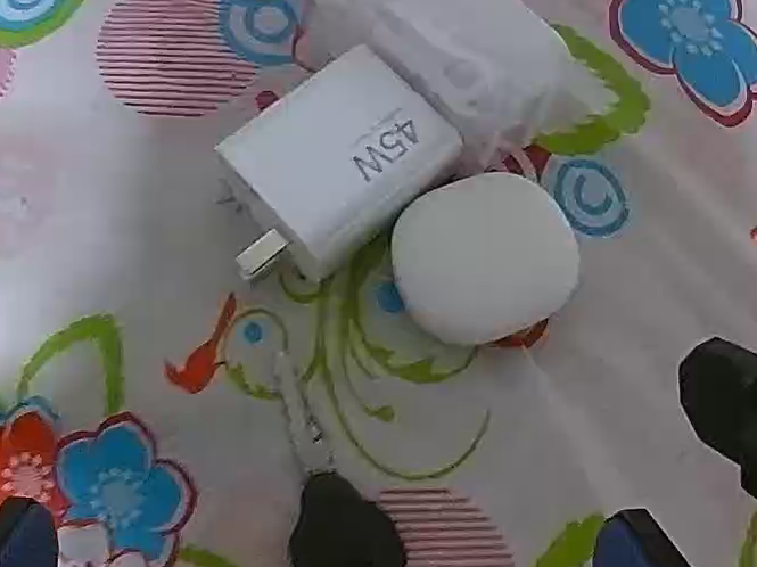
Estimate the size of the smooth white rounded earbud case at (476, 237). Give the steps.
Real span ≈ 4.8 cm
Endpoints: (456, 180), (513, 337)
Span in the image = √((513 - 456)² + (337 - 180)²) = 167 px
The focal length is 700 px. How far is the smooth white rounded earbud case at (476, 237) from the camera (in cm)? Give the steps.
Depth = focal length · real span / span in the image = 700 · 4.8 / 167 = 20.1 cm
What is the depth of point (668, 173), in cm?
21.9
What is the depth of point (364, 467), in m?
0.194
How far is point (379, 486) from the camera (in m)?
0.193
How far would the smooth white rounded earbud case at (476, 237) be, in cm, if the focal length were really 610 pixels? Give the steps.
Depth = focal length · real span / span in the image = 610 · 4.8 / 167 = 17.5 cm
